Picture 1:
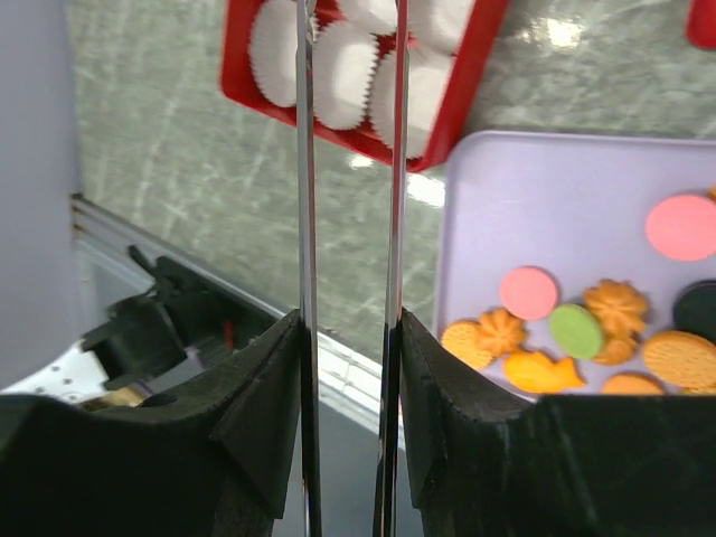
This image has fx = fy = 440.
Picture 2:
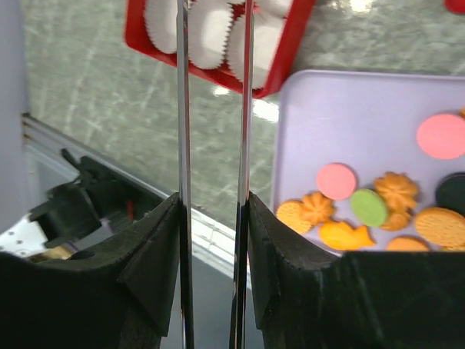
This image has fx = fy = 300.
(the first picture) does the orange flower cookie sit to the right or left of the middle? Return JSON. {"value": "right"}
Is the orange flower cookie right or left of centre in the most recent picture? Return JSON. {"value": "right"}
